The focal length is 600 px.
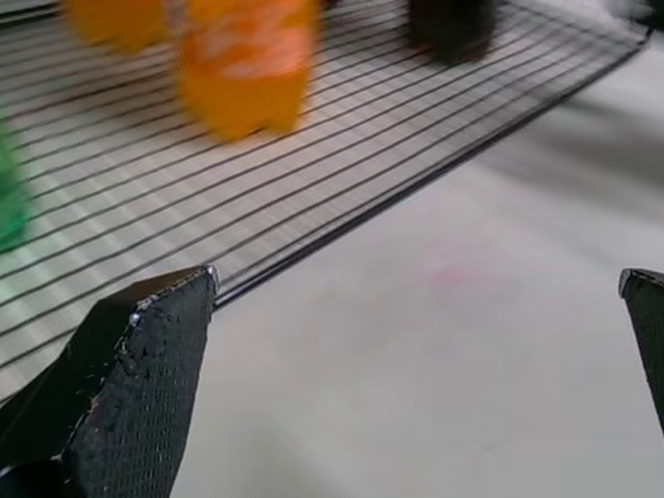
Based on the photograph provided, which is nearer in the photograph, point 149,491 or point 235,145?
point 149,491

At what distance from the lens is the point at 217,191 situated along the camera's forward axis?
0.245 metres

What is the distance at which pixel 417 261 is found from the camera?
21.8cm

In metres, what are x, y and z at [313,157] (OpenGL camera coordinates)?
(-0.008, 0.041, -0.268)

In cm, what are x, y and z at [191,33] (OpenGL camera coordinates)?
(-5.5, 8.5, -23.5)

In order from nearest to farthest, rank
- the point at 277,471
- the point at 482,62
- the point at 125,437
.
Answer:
the point at 125,437 → the point at 277,471 → the point at 482,62

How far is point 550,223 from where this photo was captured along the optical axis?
0.785 ft

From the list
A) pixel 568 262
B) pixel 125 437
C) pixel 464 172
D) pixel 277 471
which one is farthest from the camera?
pixel 464 172

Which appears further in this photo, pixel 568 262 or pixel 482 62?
pixel 482 62

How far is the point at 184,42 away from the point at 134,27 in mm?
96

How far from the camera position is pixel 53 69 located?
319mm

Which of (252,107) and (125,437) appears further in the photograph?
(252,107)

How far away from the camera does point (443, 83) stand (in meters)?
0.331

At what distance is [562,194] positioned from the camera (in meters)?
0.254

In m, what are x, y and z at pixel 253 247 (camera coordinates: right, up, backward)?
(-0.028, 0.001, -0.220)

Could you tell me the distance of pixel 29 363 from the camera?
178 millimetres

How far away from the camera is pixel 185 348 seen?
9.1 centimetres

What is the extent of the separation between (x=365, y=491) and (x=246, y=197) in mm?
130

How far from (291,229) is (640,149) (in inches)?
7.25

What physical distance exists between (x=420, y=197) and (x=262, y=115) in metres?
0.078

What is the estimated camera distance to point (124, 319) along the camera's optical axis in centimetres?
7.3

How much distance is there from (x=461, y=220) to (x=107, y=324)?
0.183 metres

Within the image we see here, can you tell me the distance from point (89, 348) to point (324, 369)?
0.379ft
